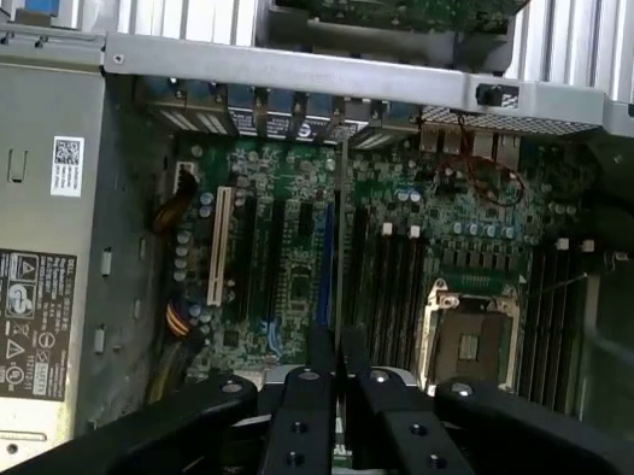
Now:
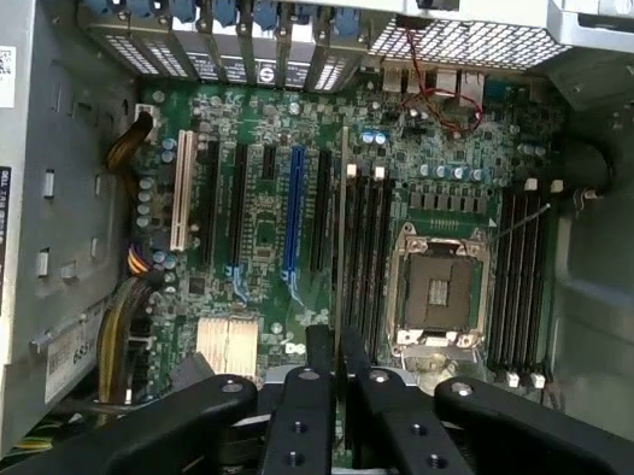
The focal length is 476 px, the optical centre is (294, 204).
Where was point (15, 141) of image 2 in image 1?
[81, 230]
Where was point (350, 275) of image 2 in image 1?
[382, 329]
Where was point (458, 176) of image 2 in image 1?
[490, 234]
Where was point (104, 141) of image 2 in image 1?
[147, 203]
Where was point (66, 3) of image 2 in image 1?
[126, 83]
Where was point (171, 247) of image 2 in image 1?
[208, 302]
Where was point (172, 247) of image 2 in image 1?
[209, 302]
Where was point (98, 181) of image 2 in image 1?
[142, 244]
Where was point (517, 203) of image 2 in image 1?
[547, 261]
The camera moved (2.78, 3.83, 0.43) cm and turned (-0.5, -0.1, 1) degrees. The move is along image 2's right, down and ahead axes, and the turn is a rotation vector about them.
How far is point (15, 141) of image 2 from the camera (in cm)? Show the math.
In image 1: (81, 230)
Lens distortion: small
Corrected for the turn = (81, 230) rotated by (0.5, 0.1, -1) degrees = (83, 230)
Shift in y = 230 - 141 = 89 px
Pixels from centre = 230 - 204 = 26 px
Depth = (focal length * move down - pixels from centre * move ahead) / shift = (476 * 3.83 - 26 * 0.43) / 89 = (1823.08 - 11.18) / 89 = 1811.9 / 89 = 20.4 cm
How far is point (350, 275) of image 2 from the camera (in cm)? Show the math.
In image 1: (382, 329)
Lens distortion: small
Corrected for the turn = (382, 329) rotated by (0.5, 0.1, -1) degrees = (385, 323)
Shift in y = 323 - 275 = 48 px
Pixels from centre = 323 - 204 = 119 px
Depth = (focal length * move down - pixels from centre * move ahead) / shift = (476 * 3.83 - 119 * 0.43) / 48 = (1823.08 - 51.17) / 48 = 1771.91 / 48 = 36.9 cm
